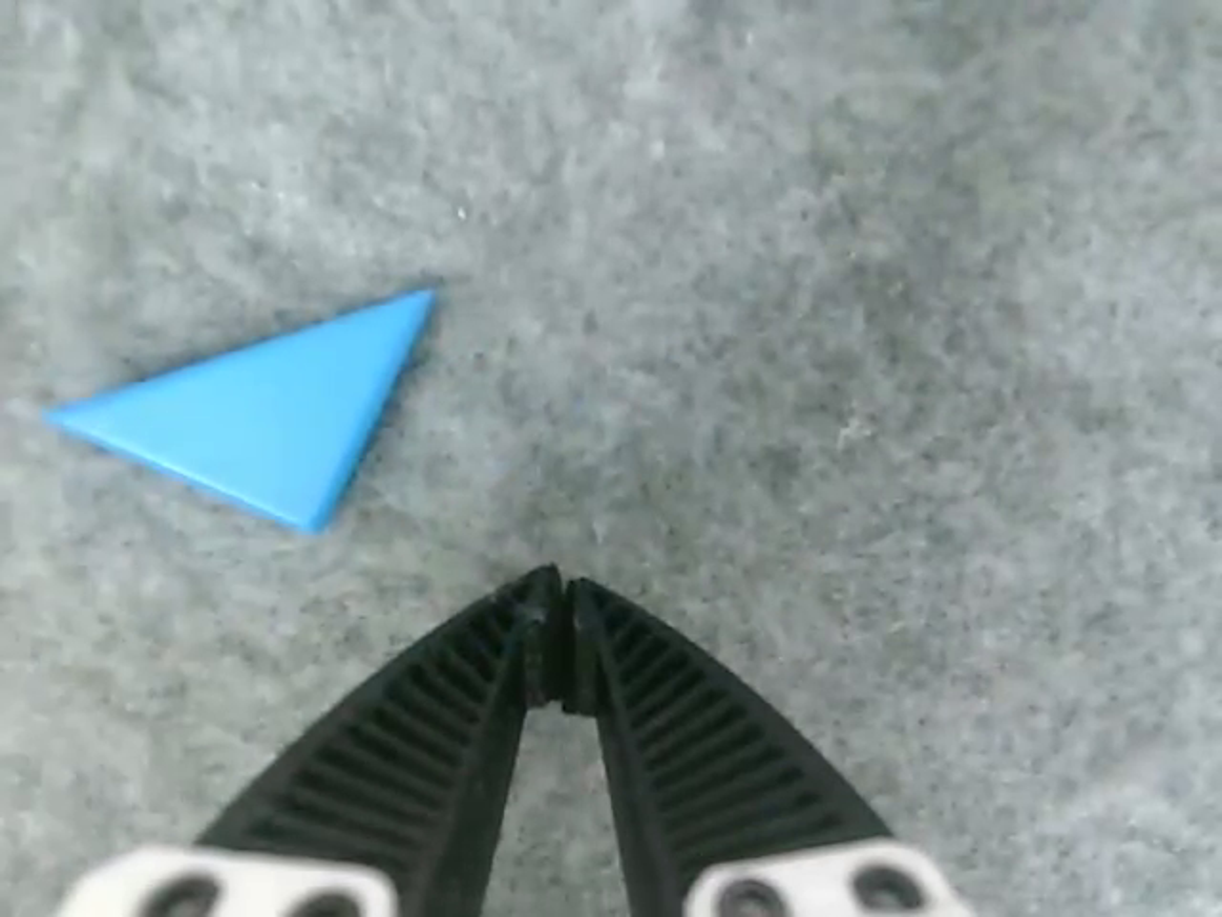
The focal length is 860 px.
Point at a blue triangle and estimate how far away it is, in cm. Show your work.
Position in the image: (260, 413)
Opposite edges: (238, 349), (298, 530)
Span in the image = √((298 − 238)² + (530 − 349)²) = 191 px
True span ≈ 2.3 cm
Depth = focal length × true span ÷ span in the image = 860 × 2.3 ÷ 191 = 10.4 cm
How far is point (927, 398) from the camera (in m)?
0.123
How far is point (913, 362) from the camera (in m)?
0.122
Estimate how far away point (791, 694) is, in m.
0.128
